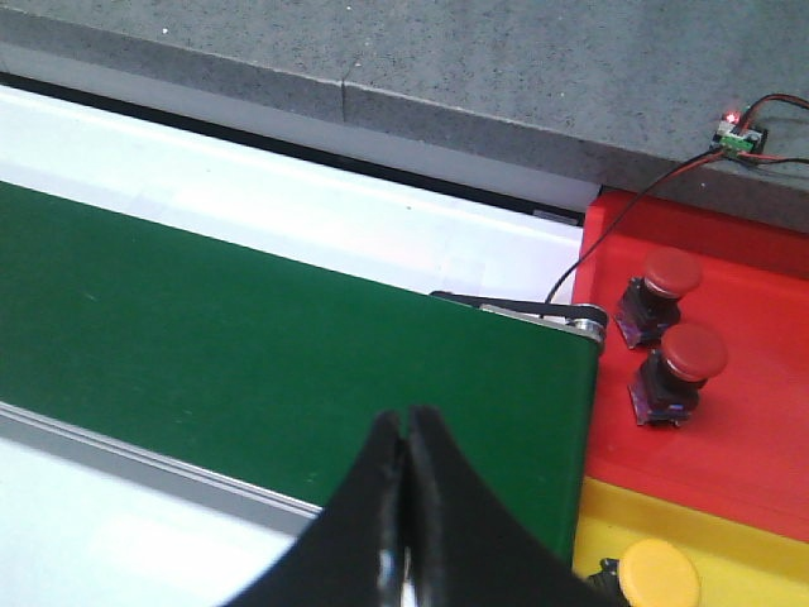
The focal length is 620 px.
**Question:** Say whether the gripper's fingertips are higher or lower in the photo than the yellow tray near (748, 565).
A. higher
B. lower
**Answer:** A

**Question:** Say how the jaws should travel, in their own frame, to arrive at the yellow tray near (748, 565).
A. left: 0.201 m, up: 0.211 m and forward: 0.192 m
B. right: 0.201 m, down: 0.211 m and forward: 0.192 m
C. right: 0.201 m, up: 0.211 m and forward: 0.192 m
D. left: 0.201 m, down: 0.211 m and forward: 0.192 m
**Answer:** B

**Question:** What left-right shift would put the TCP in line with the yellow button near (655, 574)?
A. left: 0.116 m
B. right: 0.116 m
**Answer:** B

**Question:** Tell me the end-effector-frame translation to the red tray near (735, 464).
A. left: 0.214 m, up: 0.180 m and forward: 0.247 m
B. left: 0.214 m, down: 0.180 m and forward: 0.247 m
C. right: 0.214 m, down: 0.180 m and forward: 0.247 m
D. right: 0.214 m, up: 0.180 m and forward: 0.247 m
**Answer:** C

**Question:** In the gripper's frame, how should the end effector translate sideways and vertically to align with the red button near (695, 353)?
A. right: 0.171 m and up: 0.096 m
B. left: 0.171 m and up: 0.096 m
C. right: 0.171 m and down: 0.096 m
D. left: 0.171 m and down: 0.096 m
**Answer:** C

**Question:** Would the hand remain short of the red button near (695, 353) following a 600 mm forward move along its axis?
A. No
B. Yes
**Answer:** A

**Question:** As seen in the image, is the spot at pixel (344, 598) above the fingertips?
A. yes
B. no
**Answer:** B

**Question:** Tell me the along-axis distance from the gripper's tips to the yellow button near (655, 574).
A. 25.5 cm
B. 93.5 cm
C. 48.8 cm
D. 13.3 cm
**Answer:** D

